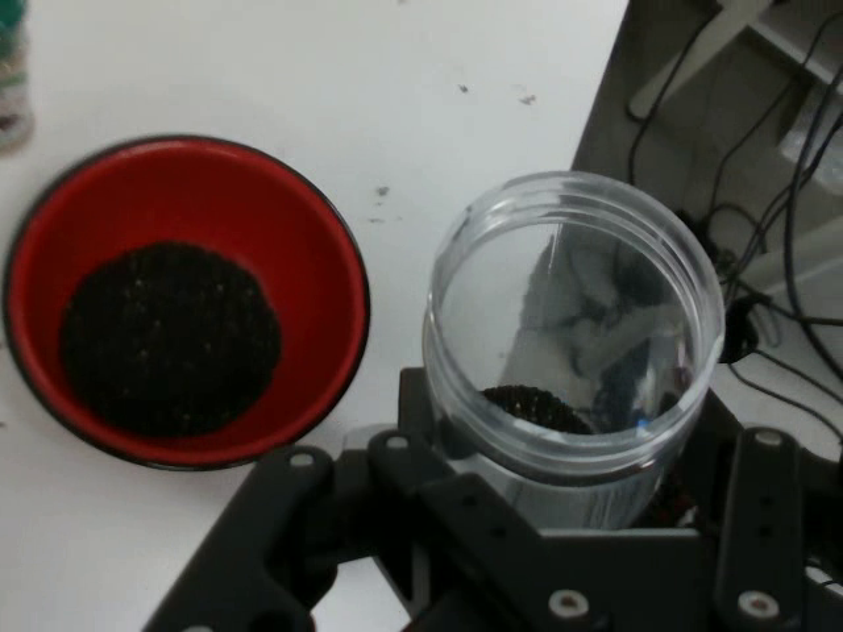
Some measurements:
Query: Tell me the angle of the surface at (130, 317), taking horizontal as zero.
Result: 16°
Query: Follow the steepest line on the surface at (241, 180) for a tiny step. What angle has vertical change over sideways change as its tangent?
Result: 72°
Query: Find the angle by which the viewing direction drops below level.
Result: 62°
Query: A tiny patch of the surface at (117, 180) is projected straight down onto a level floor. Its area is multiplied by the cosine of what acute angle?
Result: 70°
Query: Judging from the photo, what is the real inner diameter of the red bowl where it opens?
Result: 14.2 centimetres
